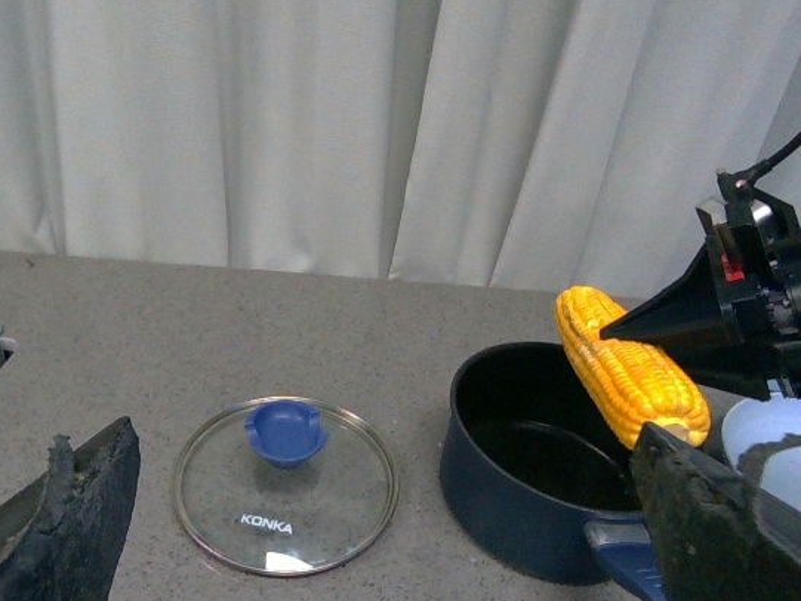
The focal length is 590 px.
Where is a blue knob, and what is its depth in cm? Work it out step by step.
Position in the image: (286, 434)
Edges: (252, 445), (319, 422)
Span in the image = sqrt((319 - 252)^2 + (445 - 422)^2) = 71 px
Real span ≈ 5.2 cm
Depth = focal length * real span / span in the image = 590 * 5.2 / 71 = 43.2 cm
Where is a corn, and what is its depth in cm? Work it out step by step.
Position in the image: (634, 382)
Edges: (594, 402), (654, 347)
Span in the image = sqrt((654 - 594)^2 + (402 - 347)^2) = 81 px
Real span ≈ 4.3 cm
Depth = focal length * real span / span in the image = 590 * 4.3 / 81 = 31.3 cm
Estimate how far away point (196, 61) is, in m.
0.598
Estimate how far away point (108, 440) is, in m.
0.088
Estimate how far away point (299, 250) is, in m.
0.720
